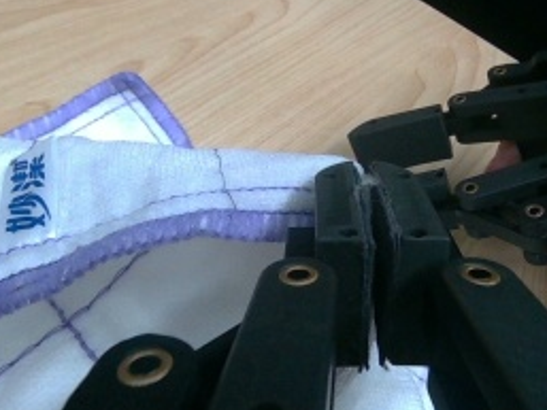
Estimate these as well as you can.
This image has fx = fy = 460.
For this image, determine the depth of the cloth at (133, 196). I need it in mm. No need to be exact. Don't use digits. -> one hundred twenty-seven millimetres
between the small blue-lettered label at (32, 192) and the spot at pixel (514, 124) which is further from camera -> the spot at pixel (514, 124)
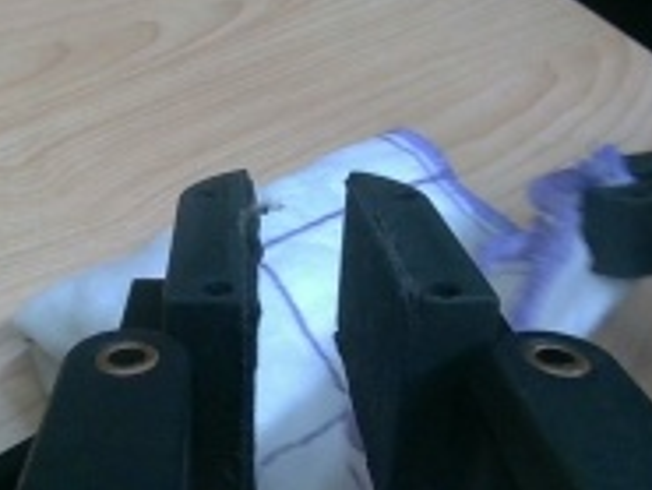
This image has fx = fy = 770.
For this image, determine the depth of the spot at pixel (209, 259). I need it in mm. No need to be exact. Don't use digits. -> eighty millimetres
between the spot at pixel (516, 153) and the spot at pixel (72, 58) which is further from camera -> the spot at pixel (516, 153)
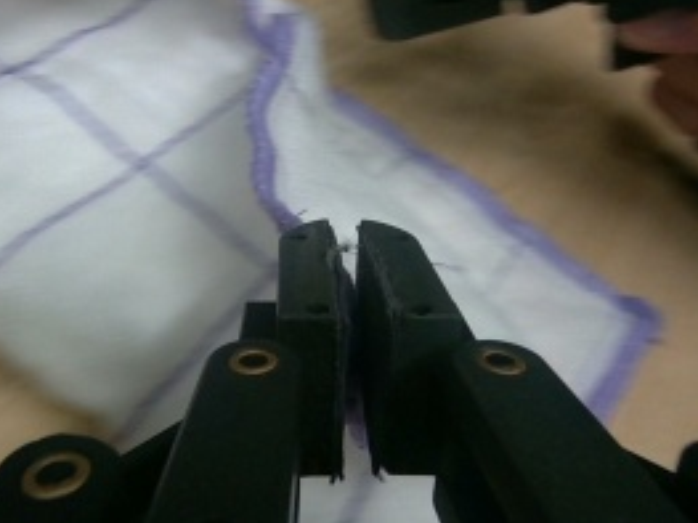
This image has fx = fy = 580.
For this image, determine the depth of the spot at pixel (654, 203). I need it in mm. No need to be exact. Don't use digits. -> two hundred thirty millimetres
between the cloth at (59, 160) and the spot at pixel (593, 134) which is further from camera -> the spot at pixel (593, 134)
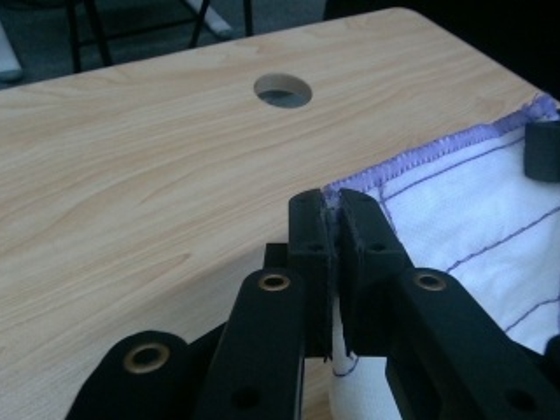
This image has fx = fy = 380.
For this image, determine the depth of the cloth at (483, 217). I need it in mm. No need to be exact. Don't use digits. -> one hundred twenty-six millimetres
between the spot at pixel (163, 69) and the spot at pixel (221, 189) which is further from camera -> the spot at pixel (163, 69)
